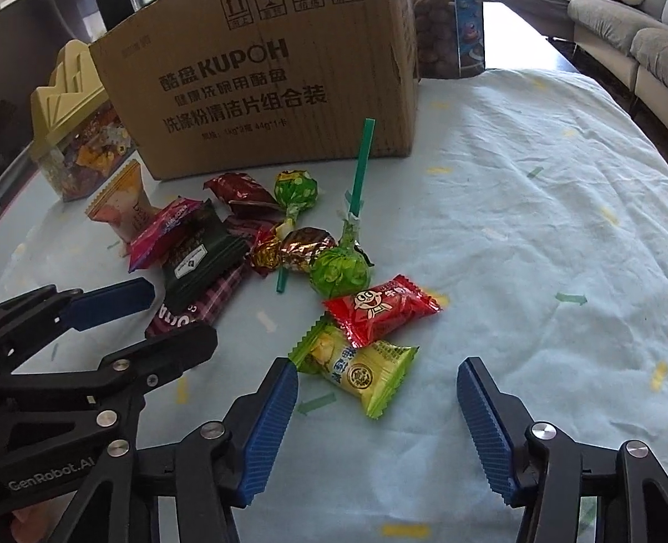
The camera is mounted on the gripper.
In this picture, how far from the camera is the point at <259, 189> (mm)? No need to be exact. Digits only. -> 197
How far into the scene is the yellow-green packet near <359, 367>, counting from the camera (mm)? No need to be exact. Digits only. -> 117
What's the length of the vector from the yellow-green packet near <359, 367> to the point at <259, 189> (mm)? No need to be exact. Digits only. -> 126
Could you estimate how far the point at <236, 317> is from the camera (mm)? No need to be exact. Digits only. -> 161
